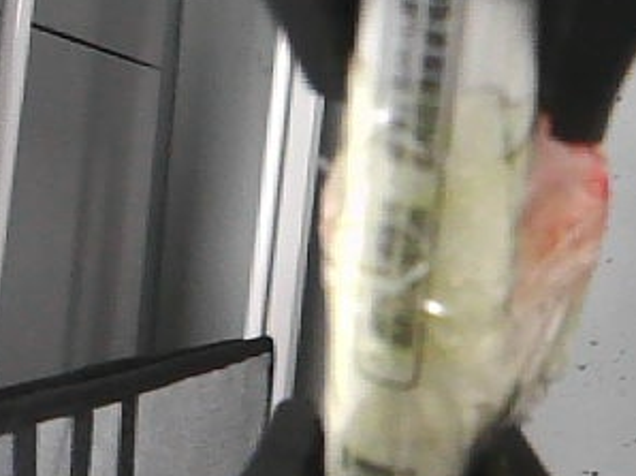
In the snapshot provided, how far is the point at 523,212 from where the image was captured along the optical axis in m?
0.093

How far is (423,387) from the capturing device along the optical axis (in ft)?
0.283

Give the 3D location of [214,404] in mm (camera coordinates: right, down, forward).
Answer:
(-54, 87, 563)

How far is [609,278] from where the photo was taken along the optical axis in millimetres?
987

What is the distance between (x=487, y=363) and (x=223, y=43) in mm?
1039

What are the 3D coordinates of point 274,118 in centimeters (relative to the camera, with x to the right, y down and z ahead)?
(-2.6, -7.2, 63.7)

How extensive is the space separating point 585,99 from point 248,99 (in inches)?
40.15

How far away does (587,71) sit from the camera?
80mm

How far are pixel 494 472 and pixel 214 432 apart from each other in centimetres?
48.1

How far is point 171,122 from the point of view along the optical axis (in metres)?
1.116

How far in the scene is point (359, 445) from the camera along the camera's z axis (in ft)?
0.293

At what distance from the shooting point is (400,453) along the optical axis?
0.088m

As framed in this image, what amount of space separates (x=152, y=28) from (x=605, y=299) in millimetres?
504

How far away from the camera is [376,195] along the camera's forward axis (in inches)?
3.24

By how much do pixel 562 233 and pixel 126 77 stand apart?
2.935ft

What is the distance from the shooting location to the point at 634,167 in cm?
97.9

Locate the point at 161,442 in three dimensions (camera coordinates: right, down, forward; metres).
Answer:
(-0.072, 0.095, 0.504)
